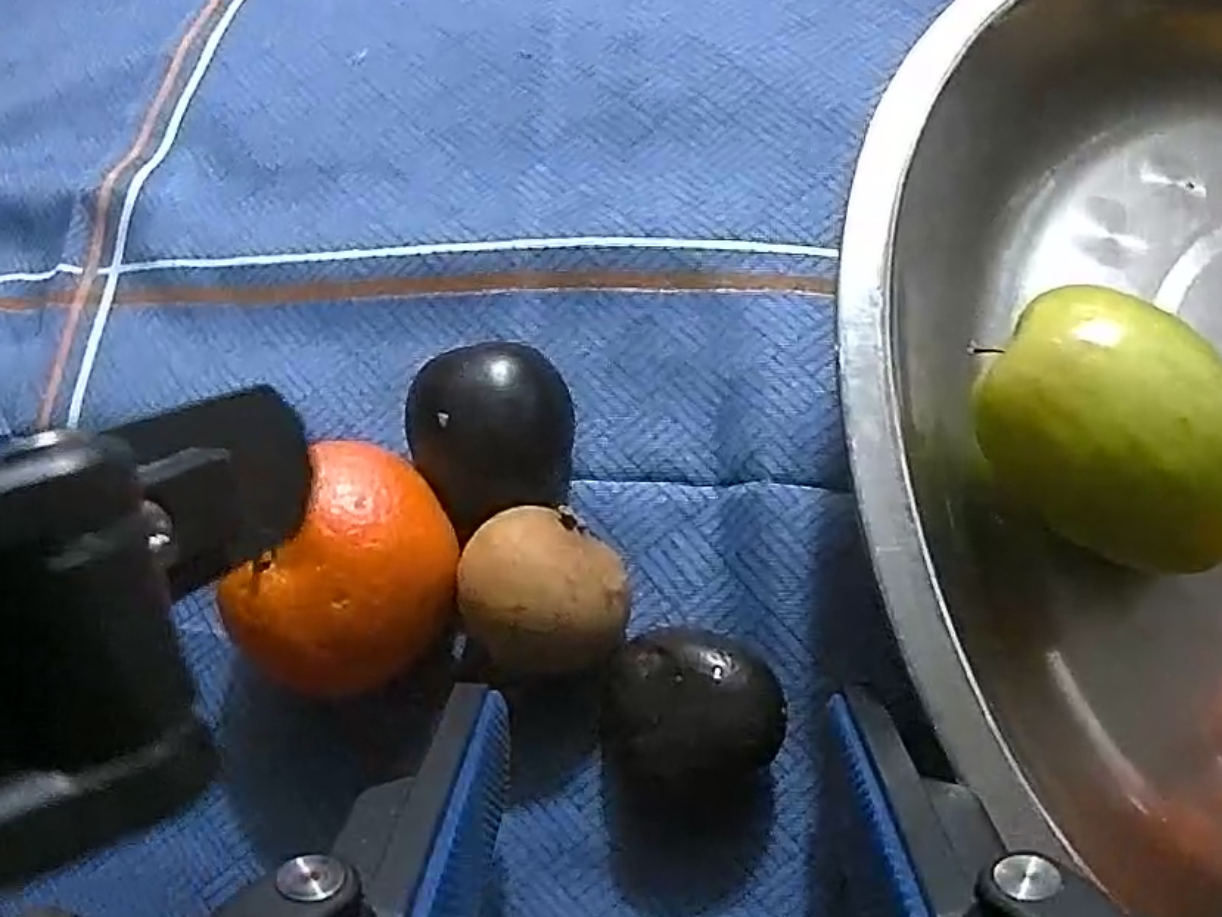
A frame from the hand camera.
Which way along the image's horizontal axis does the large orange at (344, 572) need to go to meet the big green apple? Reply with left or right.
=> Right.
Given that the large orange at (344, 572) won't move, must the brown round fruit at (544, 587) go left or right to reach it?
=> Left.
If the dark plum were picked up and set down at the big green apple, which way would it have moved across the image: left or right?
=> Right.
